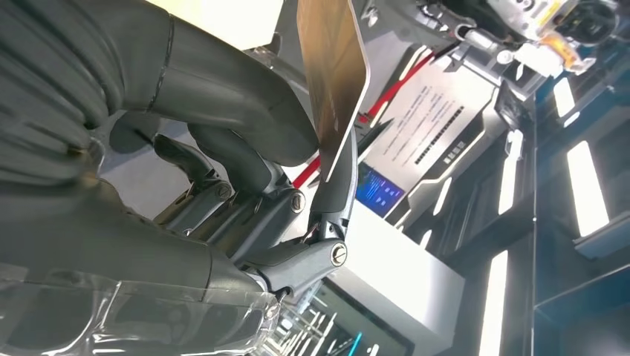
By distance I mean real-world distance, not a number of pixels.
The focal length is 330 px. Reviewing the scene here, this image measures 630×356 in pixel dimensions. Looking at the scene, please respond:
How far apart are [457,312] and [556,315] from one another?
1.570 metres

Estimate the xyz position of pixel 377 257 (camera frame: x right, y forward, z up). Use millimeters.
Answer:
(734, 3925, -957)

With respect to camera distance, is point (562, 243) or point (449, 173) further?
point (449, 173)

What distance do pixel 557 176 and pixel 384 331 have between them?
254.7cm

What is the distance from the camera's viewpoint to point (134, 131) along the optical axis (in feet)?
5.835

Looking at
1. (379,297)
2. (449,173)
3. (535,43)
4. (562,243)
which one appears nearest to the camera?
(535,43)

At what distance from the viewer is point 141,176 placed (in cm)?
206.4

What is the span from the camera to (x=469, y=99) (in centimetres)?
574.7

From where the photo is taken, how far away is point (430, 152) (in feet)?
18.836

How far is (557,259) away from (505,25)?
185.4 cm

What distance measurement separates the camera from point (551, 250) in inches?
106.54

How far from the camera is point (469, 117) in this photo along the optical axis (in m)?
5.701

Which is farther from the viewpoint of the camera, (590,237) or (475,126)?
(475,126)

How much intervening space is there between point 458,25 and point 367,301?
9.877 feet

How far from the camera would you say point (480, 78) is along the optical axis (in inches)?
227.10

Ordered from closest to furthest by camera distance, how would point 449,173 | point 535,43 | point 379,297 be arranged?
point 535,43 < point 379,297 < point 449,173

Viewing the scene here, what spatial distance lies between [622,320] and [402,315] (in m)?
2.016

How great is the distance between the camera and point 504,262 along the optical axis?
3.354 meters

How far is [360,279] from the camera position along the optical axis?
3717 mm

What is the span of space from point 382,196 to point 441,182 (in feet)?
3.524

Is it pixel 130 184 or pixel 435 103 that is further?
pixel 435 103

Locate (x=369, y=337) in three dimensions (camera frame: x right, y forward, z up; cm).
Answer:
(63.9, 392.4, -191.8)

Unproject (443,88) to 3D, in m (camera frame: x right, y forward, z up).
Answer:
(2.266, 5.872, 1.583)
